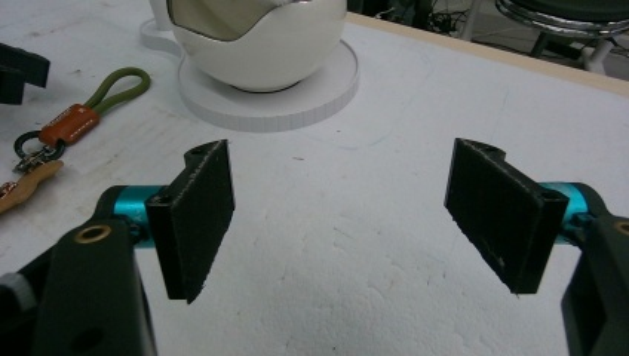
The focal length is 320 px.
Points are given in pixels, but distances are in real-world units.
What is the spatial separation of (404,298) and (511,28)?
7.172 ft

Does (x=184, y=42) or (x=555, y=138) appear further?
(x=555, y=138)

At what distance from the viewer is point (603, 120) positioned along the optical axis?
0.26m

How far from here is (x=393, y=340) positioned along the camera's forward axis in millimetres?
152

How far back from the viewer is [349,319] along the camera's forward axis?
0.521 feet

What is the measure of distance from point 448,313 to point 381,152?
118 millimetres

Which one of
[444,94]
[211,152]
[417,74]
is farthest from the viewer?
[417,74]

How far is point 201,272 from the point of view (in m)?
0.09

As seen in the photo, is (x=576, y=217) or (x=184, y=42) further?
(x=184, y=42)

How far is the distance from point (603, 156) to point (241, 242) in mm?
265

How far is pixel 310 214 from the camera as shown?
20.1 centimetres

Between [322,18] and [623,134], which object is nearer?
[322,18]

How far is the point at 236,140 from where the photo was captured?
0.809 feet

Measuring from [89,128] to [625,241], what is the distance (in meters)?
0.31

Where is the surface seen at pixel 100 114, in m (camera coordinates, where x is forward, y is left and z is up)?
(0.266, 0.178, 0.052)

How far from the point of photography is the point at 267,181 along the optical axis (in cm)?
21.9

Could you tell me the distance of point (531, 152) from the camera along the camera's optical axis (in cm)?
23.9

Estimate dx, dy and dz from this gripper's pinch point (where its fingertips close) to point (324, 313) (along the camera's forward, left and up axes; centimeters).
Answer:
(4.8, 0.4, -6.2)

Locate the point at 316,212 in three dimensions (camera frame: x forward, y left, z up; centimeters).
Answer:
(20.1, -0.2, -2.2)

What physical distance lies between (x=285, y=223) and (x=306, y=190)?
0.03m

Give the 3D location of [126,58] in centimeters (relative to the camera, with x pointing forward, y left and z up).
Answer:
(33.1, 19.3, 12.3)

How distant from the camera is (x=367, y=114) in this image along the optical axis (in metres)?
0.27

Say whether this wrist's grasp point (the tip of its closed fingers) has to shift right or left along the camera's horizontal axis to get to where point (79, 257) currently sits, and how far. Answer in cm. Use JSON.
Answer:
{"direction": "left", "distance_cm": 5.4}

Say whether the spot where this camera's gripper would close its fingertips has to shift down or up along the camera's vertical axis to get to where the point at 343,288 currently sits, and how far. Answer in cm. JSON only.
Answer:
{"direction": "down", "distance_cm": 5.2}

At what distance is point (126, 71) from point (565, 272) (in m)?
0.36

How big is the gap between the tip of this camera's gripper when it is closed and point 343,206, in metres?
0.09

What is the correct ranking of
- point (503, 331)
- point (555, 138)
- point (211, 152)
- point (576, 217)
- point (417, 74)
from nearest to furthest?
point (576, 217) → point (211, 152) → point (503, 331) → point (555, 138) → point (417, 74)
